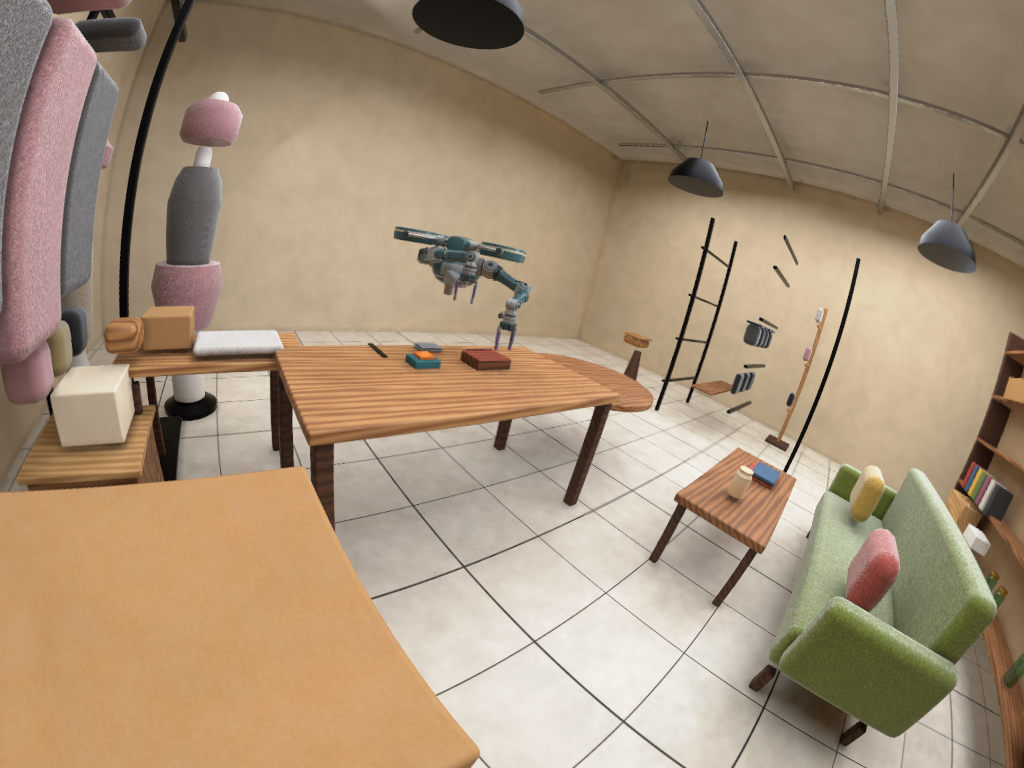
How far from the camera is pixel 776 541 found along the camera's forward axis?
7.472ft

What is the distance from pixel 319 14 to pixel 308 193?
2.343 m

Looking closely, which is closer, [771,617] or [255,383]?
[771,617]

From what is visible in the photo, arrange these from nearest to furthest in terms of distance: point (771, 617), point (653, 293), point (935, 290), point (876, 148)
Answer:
point (771, 617) < point (876, 148) < point (935, 290) < point (653, 293)

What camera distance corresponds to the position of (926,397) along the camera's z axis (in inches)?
126.39

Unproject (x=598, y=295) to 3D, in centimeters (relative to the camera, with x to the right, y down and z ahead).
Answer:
(176.5, -180.6, 761.6)

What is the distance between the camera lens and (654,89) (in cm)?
358.8

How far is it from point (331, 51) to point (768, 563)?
656.8 centimetres

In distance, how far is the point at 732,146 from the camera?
4342mm

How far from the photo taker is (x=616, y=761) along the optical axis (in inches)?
32.74

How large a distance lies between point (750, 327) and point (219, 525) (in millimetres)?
4578

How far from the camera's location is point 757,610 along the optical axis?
1.600 metres

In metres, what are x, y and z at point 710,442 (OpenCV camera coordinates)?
(2.274, 0.670, 3.997)

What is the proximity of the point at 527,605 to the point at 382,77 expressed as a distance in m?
5.538

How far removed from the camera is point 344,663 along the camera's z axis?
26.9 centimetres

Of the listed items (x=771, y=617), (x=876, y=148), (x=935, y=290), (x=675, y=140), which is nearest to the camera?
(x=771, y=617)

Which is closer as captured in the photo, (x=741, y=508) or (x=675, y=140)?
(x=741, y=508)

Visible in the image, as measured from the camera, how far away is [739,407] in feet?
13.621

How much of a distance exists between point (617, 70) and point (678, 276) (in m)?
3.805

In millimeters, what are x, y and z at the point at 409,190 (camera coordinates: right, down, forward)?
(-1366, -2579, 4587)

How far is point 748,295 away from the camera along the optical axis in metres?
5.359

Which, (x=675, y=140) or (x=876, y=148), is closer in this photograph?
(x=876, y=148)

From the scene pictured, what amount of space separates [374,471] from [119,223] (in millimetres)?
4093
